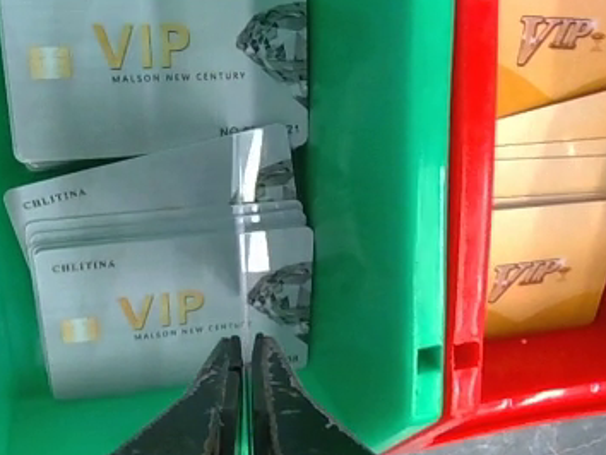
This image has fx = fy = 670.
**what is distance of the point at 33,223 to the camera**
18.8 centimetres, roughly.

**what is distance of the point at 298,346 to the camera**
22.6 centimetres, roughly.

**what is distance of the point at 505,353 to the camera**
24.6 centimetres, roughly.

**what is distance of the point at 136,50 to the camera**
18.9 centimetres, roughly.

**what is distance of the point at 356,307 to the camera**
18.9 centimetres, roughly.

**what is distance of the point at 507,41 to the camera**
22.1 centimetres, roughly.

